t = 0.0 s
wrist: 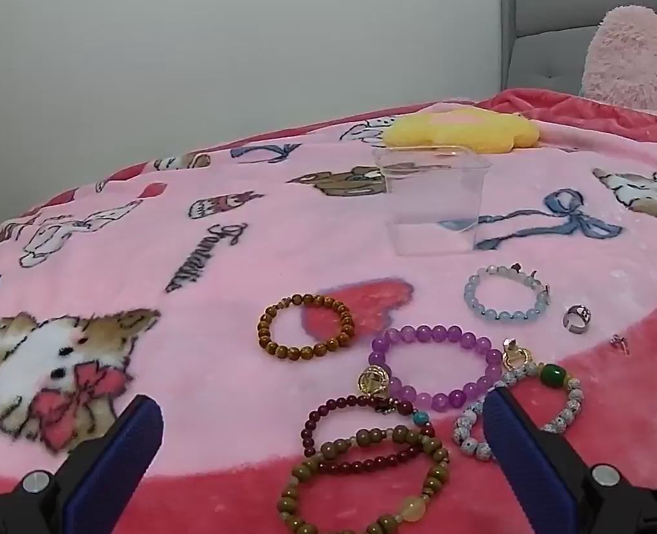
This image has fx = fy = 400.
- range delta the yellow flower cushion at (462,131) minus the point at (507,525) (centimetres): 52.0
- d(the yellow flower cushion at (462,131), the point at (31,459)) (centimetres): 72.7
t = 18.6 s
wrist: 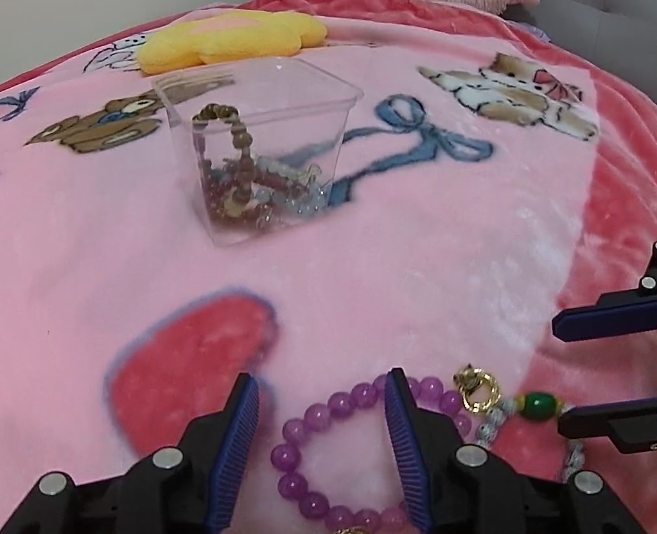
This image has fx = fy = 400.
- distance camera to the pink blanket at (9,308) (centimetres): 16.1
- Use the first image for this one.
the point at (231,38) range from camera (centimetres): 121.4
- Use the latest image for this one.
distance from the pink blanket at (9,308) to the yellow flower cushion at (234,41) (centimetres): 46.5
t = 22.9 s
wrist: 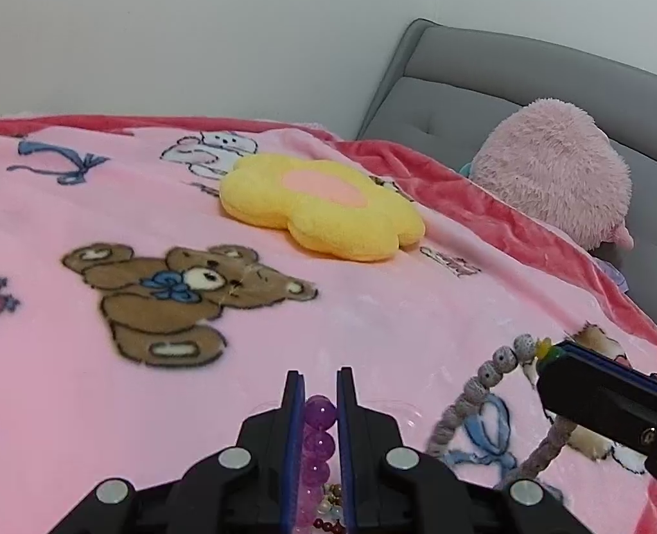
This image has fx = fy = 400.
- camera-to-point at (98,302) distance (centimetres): 27.6
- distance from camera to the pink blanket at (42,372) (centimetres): 20.0
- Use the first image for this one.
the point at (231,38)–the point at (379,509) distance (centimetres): 145.7
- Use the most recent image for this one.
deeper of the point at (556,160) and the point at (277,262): point at (556,160)
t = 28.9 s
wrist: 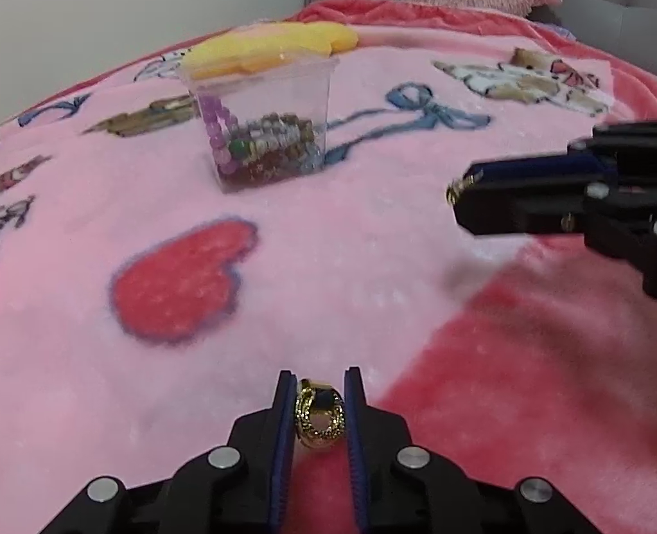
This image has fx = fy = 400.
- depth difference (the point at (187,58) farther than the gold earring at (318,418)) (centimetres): 47.7
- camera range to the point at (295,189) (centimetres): 23.4
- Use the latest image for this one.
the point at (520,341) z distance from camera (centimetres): 14.3
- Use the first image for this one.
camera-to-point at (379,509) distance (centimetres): 14.5
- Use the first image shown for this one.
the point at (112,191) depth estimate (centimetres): 88.6
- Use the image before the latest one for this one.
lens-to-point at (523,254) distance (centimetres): 67.0
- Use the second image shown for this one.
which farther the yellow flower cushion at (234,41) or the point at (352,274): yellow flower cushion at (234,41)
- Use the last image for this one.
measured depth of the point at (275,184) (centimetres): 24.1
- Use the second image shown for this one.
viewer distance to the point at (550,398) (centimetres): 13.7
